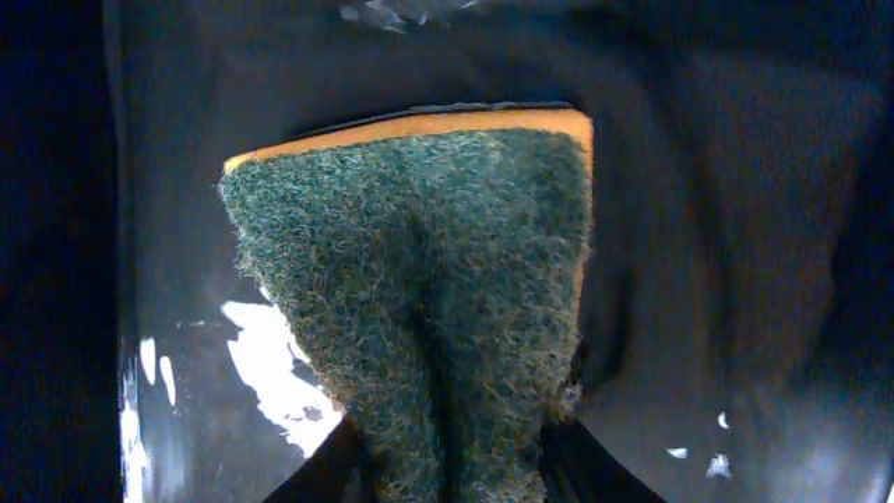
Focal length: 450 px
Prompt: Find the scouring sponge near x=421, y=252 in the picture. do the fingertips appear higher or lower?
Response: lower

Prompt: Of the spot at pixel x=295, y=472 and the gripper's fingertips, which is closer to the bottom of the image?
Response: the spot at pixel x=295, y=472

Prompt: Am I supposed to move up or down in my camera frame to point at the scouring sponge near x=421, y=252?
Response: up

